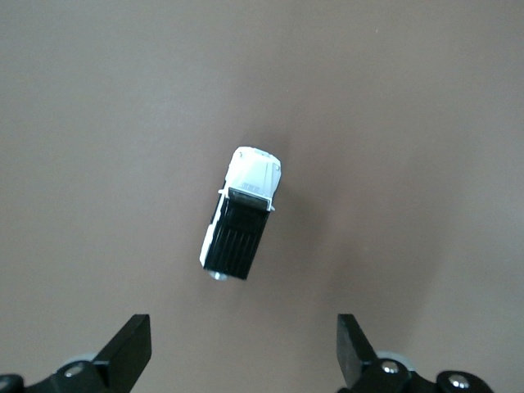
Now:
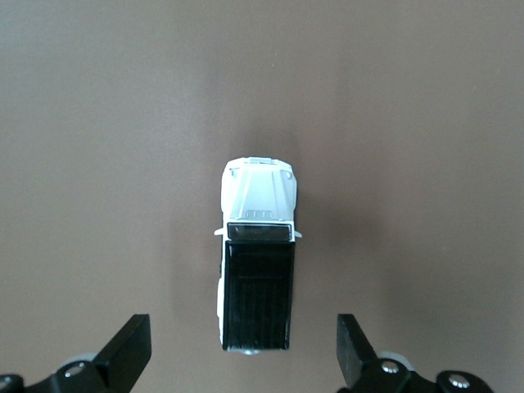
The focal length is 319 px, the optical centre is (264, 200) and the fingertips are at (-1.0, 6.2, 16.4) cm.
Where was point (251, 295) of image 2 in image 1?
[232, 237]
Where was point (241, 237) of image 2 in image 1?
[236, 198]
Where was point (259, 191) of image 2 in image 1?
[255, 173]
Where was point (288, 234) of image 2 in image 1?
[266, 206]
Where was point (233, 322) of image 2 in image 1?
[215, 251]
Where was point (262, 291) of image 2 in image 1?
[240, 237]
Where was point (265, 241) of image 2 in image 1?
[251, 205]
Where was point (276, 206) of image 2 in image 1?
[263, 186]
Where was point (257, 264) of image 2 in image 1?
[241, 218]
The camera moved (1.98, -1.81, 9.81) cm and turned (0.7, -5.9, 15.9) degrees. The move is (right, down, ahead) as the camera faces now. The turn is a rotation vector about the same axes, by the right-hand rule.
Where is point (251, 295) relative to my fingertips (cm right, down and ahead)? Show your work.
Match in image 1: (232, 237)
Lens distortion: small
Without the rotation = (232, 237) rotated by (-0.7, 5.9, -15.9) degrees = (276, 244)
Disparity in y = 244 - 295 = -51 px
Pixels from centre = 244 - 200 = 44 px
Depth = (focal length * move down - pixels from centre * move ahead) / disparity = (319 * (-1.81) - 44 * 9.81) / (-51) = (-577.39 - 431.64) / (-51) = -1009.03 / (-51) = 19.8 cm
Right of the camera = (x - centre x) * depth / focal length = (251 - 264) * 19.8 / 319 = -0.8 cm
Down from the camera = (y - centre y) * depth / focal length = (295 - 200) * 19.8 / 319 = 5.9 cm
Offset = (right, down, depth) - fingertips = (-0.8, 5.9, 19.8) - (-1.0, 6.2, 16.4) = (0.2, -0.3, 3.4) cm
Between the fingers? no
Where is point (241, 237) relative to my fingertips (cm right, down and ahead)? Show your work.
Match in image 1: (236, 198)
Lens distortion: small
Without the rotation = (236, 198) rotated by (-0.7, 5.9, -15.9) degrees = (270, 205)
Disparity in y = 205 - 237 = -32 px
Pixels from centre = 205 - 200 = 5 px
Depth = (focal length * move down - pixels from centre * move ahead) / disparity = (319 * (-1.81) - 5 * 9.81) / (-32) = (-577.39 - 49.05) / (-32) = -626.44 / (-32) = 19.6 cm
Right of the camera = (x - centre x) * depth / focal length = (241 - 264) * 19.6 / 319 = -1.4 cm
Down from the camera = (y - centre y) * depth / focal length = (237 - 200) * 19.6 / 319 = 2.3 cm
Offset = (right, down, depth) - fingertips = (-1.4, 2.3, 19.6) - (-1.0, 6.2, 16.4) = (-0.4, -3.9, 3.2) cm
Between the fingers? no
